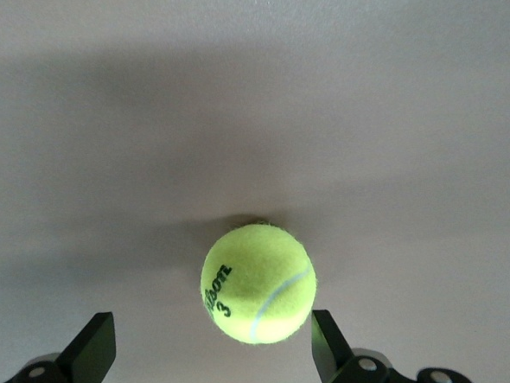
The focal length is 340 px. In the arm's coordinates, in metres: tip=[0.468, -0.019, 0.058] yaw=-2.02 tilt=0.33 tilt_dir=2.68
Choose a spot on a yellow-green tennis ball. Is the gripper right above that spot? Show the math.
Yellow-green tennis ball: pixel (259, 276)
Where the gripper would land: (215, 289)
Offset right in the image ≈ 0.024 m
Offset up in the image ≈ 0.010 m
Image right, in the arm's axes = (cos(yaw), sin(yaw)) = (cos(-2.02), sin(-2.02)) = (-0.434, -0.901)
Image up, in the arm's axes = (-sin(yaw), cos(yaw)) = (0.901, -0.434)
Move = offset right × image right + offset up × image up = 0.024 × (-0.434, -0.901) + 0.010 × (0.901, -0.434) = (-0.001, -0.026) m
Target = tip + move = (0.468, -0.019) + (-0.001, -0.026) = (0.467, -0.045) m
Distance to move = √((-0.001)² + (-0.026)²) = 0.026 m
Lined up (within 0.02 m)? 0.026 ≥ 0.02, so no
